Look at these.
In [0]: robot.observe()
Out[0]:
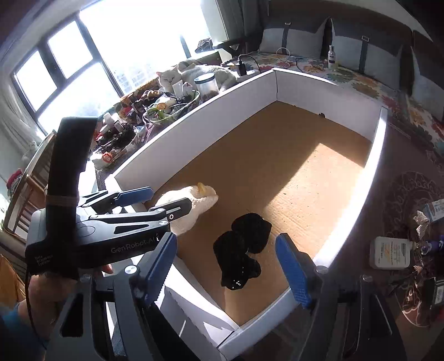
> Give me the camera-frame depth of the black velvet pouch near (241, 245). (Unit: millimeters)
approximately 236 millimetres
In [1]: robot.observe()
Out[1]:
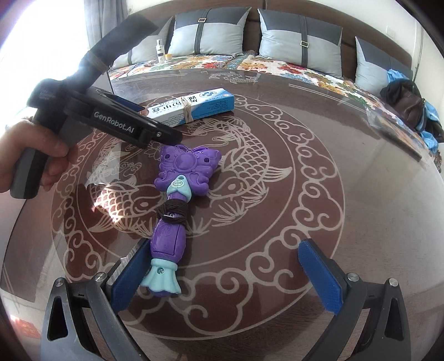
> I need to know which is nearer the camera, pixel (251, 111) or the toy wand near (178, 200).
the toy wand near (178, 200)
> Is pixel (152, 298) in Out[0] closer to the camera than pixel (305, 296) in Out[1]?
yep
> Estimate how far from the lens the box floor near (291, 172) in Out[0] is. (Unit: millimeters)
approximately 287 millimetres
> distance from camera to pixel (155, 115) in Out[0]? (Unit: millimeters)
approximately 596 millimetres
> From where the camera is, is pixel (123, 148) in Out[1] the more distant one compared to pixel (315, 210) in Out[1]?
yep
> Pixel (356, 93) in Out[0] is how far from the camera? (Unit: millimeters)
approximately 237 millimetres
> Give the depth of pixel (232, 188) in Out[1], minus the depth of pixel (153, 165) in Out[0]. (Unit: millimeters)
-159 millimetres
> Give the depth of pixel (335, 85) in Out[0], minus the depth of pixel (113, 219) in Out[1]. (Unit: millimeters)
139 millimetres
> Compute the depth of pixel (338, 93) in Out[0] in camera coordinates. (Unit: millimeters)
approximately 273 millimetres
